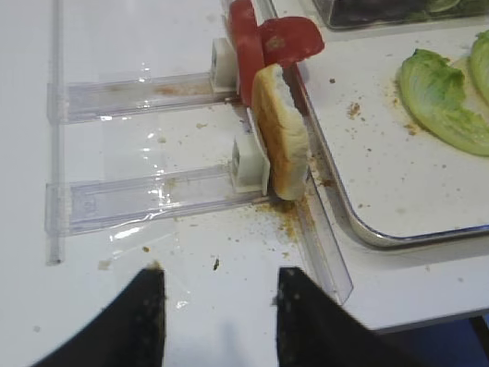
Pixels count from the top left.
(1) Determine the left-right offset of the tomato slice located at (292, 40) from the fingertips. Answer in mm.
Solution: right: 58 mm
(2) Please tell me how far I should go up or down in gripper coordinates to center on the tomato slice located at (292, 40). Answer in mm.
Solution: up: 53 mm
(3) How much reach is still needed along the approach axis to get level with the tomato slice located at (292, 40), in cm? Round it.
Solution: 26 cm
